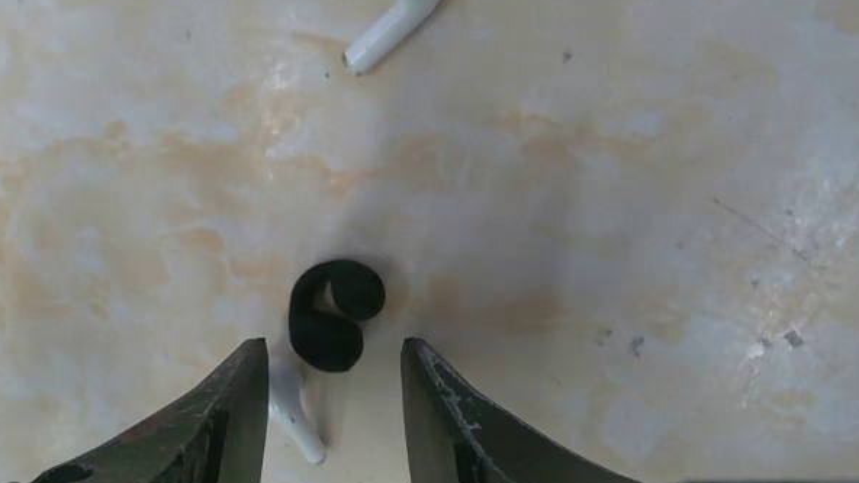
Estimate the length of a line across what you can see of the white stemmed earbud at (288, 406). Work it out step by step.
True size ≈ 2.9 cm
Opposite edges: (272, 358), (308, 462)
Apparent size = sqrt((308 - 272)^2 + (462 - 358)^2) = 110 px
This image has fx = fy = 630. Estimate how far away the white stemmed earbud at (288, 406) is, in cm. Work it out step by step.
Depth = focal length * true size / apparent size = 630 * 2.9 / 110 = 16.6 cm
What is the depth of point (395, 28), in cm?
12.6
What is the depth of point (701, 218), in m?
0.12
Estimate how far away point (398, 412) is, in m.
0.16
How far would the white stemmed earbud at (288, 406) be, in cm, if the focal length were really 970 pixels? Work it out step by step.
Depth = focal length * true size / apparent size = 970 * 2.9 / 110 = 25.6 cm
